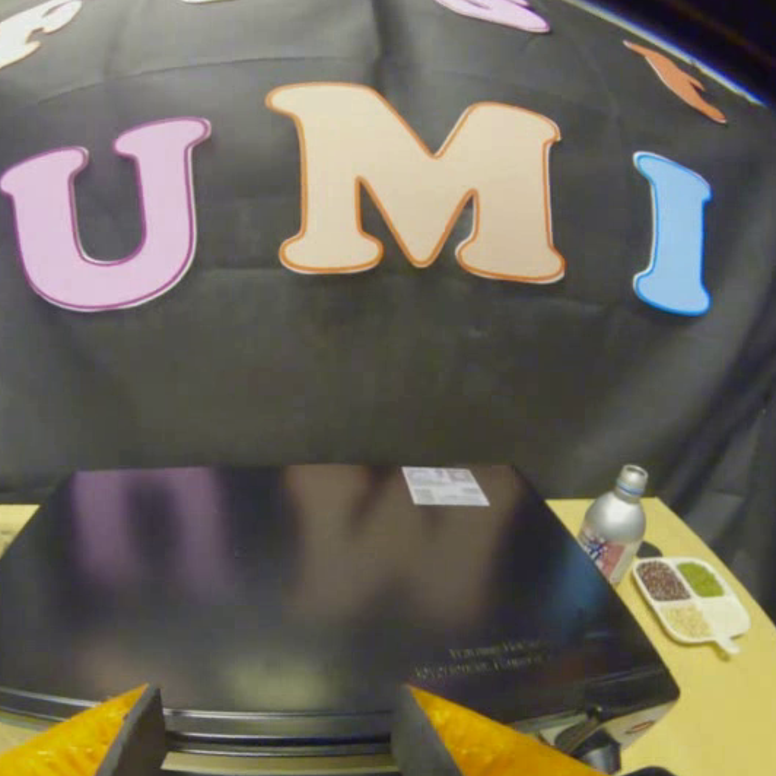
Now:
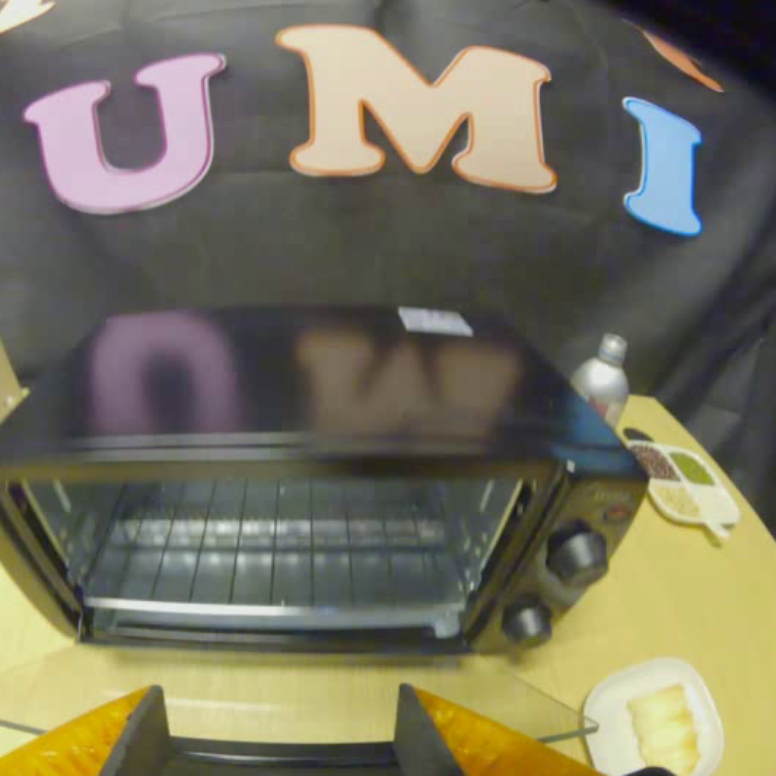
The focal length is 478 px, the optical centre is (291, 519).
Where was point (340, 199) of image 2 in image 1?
[334, 300]
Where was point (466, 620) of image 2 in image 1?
out of view
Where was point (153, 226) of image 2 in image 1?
[134, 329]
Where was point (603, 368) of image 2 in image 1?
[619, 504]
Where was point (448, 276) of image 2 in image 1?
[448, 387]
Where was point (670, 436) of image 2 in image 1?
[678, 545]
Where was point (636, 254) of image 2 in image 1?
[644, 343]
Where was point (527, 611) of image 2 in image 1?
out of view
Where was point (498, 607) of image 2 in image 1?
out of view
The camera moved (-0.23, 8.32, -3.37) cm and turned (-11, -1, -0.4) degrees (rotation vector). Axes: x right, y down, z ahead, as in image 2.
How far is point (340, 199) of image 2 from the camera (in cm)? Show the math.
Match in image 1: (334, 300)
Lens distortion: too large to triangulate
Estimated depth ≈ 47.2 cm
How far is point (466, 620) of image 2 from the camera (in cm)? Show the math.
Match in image 1: out of view, so can't triangulate
Estimated depth ≈ 29.4 cm
